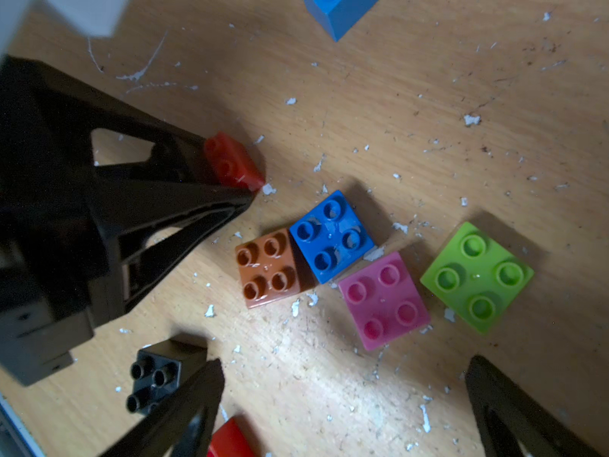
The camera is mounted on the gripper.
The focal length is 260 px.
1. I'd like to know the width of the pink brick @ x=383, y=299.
The width of the pink brick @ x=383, y=299 is 3.0 cm.
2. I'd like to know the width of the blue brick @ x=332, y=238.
The width of the blue brick @ x=332, y=238 is 3.1 cm.
